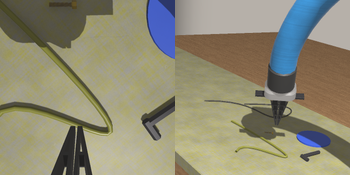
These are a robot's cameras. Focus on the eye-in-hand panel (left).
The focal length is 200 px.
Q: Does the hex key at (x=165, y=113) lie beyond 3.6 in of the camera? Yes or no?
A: Yes
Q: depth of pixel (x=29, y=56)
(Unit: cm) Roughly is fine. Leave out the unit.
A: 18
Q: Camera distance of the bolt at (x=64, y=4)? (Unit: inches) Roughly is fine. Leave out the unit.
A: 7
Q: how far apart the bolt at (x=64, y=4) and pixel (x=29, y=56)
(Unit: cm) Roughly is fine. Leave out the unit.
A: 6
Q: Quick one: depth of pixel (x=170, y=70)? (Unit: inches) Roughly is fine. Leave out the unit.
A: 7
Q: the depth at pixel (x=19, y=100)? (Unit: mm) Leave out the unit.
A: 191
